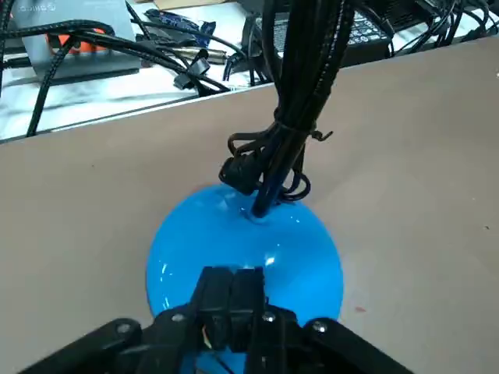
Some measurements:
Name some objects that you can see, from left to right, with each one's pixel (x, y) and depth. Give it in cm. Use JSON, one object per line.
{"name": "gray metal box", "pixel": [26, 13], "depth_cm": 25.4}
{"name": "blue balloon", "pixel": [299, 260], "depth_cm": 22.3}

